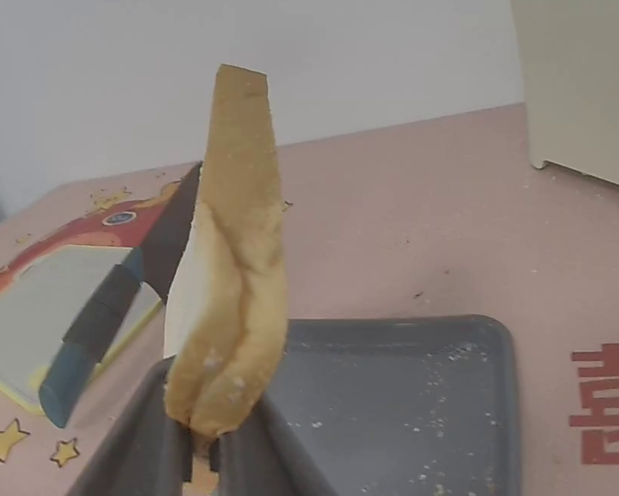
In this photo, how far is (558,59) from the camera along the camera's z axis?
0.787 feet

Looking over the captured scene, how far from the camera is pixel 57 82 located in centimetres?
62.9

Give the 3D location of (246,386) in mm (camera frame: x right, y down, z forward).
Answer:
(-10, 24, 68)

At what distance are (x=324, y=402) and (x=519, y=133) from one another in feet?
1.04

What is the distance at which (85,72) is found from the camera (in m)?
0.59

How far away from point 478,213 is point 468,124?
0.579 feet

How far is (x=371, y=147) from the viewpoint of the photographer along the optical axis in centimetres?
46.0

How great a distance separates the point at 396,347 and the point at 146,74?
1.852 ft

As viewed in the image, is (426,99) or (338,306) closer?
(338,306)

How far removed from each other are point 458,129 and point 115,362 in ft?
1.31

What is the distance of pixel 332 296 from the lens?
0.884 feet

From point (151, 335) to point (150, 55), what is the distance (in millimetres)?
463

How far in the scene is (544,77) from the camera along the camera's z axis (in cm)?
26.1

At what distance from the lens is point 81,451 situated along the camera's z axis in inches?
7.76

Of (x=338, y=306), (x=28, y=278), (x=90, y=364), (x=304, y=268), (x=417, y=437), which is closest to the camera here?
(x=417, y=437)

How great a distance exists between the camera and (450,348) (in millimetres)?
205

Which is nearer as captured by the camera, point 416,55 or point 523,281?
point 523,281

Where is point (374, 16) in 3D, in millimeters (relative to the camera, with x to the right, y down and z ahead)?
(87, -261, 415)

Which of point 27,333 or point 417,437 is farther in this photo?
point 27,333

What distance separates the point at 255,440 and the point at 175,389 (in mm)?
18

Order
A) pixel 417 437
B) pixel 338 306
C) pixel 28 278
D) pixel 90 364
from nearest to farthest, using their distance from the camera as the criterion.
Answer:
pixel 417 437 → pixel 90 364 → pixel 338 306 → pixel 28 278

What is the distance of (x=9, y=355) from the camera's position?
0.28 m

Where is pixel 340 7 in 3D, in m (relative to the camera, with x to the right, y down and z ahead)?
(0.049, -0.278, 0.419)
